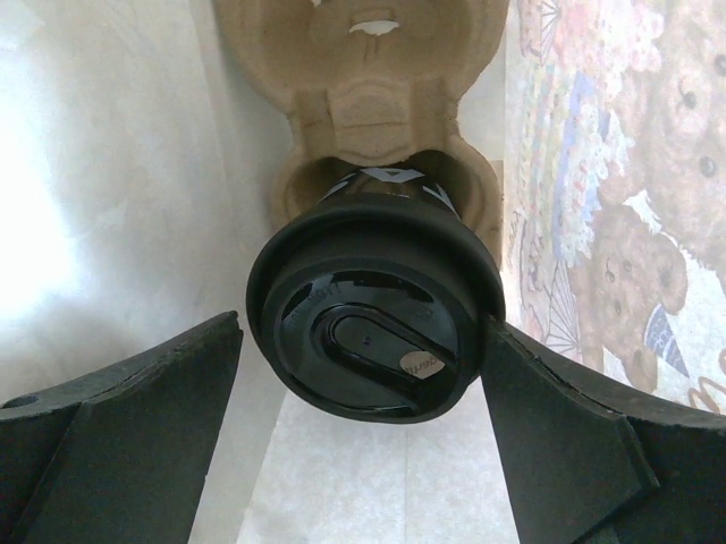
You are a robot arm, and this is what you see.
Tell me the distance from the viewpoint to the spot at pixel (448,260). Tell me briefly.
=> About 5.4 in from the camera.
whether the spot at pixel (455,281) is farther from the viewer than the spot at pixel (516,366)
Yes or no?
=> yes
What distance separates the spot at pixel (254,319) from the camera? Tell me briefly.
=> 5.8 in or so.
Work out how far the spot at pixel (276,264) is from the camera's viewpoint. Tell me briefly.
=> The camera is 5.6 in from the spot at pixel (276,264).
